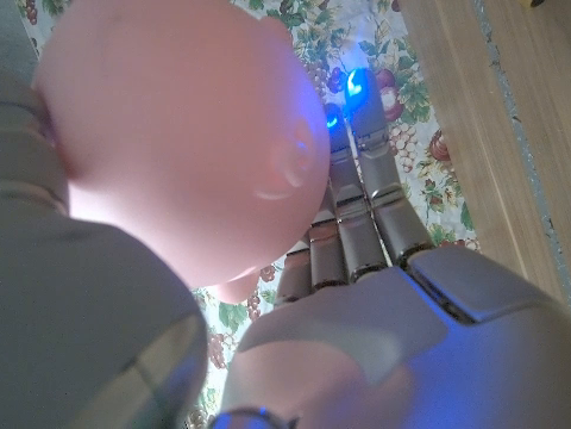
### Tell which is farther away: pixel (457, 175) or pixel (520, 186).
Pixel (457, 175).

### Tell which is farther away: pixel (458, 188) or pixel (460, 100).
Pixel (458, 188).

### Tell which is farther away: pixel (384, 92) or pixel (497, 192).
Pixel (384, 92).

